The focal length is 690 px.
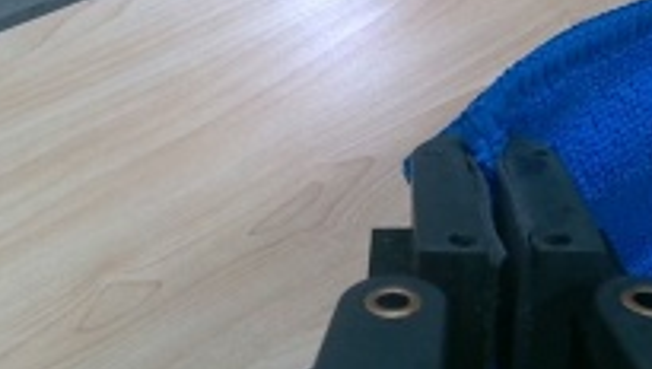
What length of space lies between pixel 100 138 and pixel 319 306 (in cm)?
13.2

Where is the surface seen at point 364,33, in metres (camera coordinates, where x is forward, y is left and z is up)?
(0.355, -0.020, 0.078)

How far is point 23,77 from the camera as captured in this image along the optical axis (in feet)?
1.136

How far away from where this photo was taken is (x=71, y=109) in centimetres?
32.9

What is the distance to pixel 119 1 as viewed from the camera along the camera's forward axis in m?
0.383

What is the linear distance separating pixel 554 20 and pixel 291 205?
179 mm

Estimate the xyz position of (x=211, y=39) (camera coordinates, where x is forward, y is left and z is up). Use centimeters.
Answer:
(35.7, 5.7, 7.4)

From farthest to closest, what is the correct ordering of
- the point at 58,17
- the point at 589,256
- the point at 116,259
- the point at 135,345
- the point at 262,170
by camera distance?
the point at 58,17 → the point at 262,170 → the point at 116,259 → the point at 135,345 → the point at 589,256

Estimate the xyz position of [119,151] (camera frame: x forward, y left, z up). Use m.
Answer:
(0.311, 0.088, 0.015)

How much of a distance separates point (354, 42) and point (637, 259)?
243mm

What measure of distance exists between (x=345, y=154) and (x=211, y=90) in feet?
0.249

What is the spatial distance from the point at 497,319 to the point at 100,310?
0.667 feet

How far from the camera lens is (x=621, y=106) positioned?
0.110 meters

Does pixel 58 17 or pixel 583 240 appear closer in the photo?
pixel 583 240

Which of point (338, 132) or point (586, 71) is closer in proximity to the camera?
point (586, 71)

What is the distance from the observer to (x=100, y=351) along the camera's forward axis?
0.250m

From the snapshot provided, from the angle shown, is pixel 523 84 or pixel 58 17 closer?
pixel 523 84

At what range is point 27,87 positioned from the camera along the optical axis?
1.120ft

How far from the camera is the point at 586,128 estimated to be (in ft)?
0.349

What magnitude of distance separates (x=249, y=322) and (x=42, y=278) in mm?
81

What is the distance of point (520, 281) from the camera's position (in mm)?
78

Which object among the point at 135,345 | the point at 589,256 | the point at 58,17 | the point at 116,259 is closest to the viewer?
the point at 589,256

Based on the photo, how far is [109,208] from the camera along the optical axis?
0.952 feet
